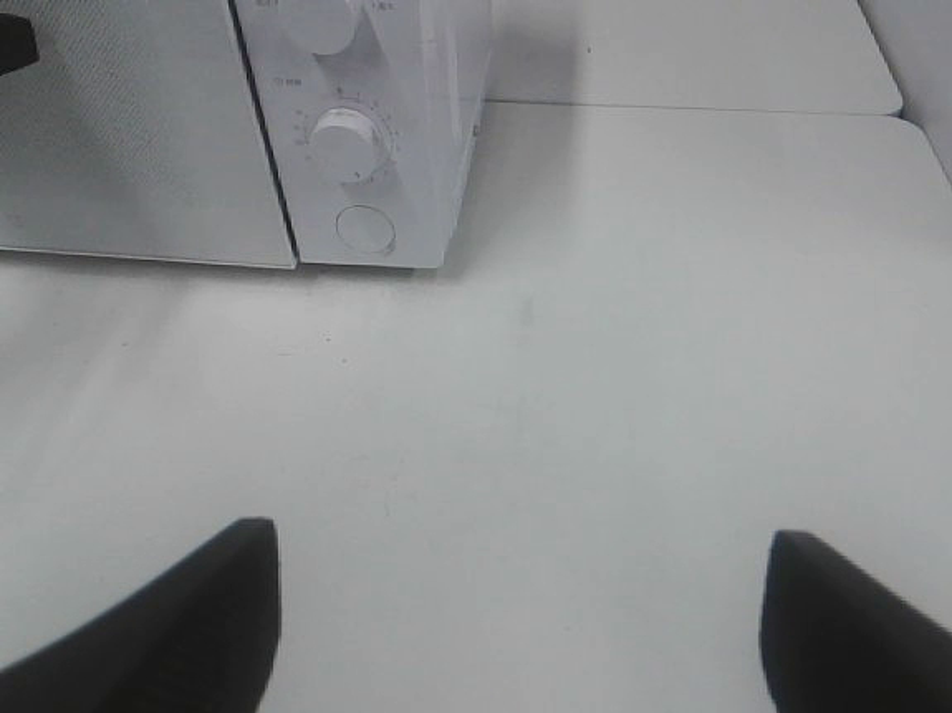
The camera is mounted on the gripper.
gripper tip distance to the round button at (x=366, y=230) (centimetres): 40.7
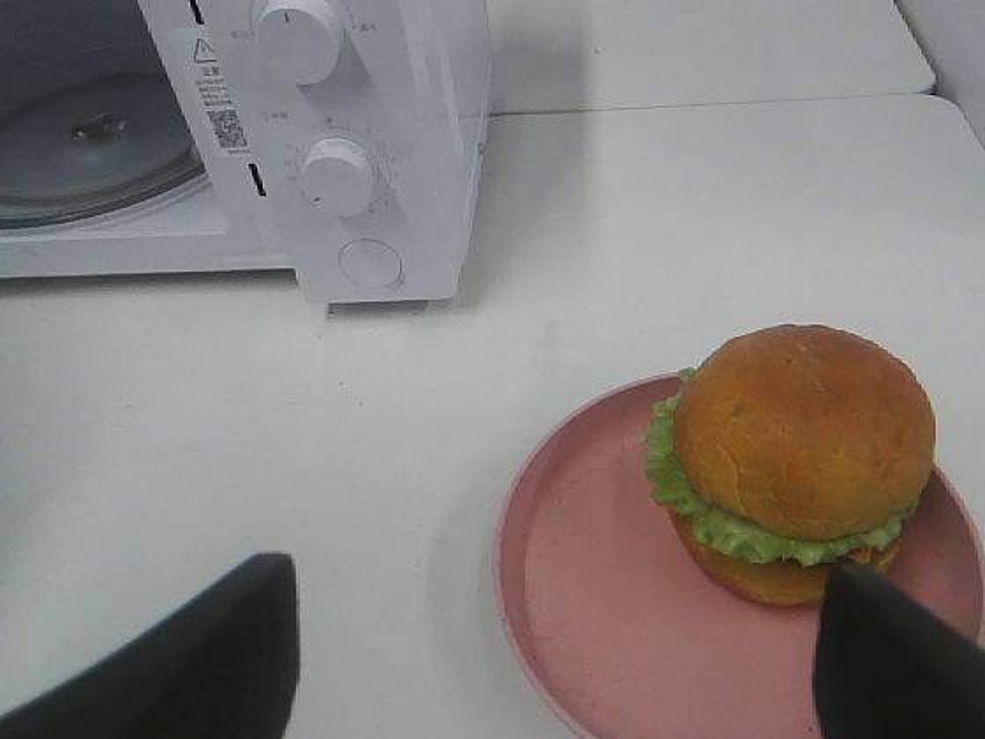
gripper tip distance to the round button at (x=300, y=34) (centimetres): 34.8
